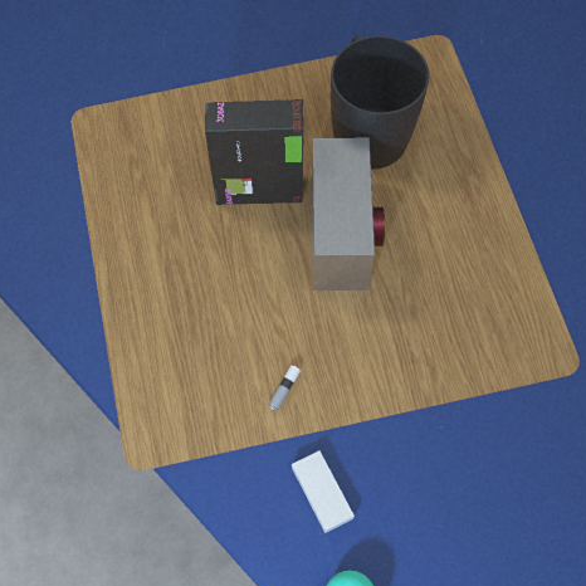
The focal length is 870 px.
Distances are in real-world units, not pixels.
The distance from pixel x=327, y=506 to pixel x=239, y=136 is 338 millimetres.
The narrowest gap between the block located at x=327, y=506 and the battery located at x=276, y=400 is 52 millimetres.
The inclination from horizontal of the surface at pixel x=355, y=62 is 88°.
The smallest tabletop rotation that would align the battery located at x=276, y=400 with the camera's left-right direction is 62°.
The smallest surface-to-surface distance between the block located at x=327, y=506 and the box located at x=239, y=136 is 263 millimetres.
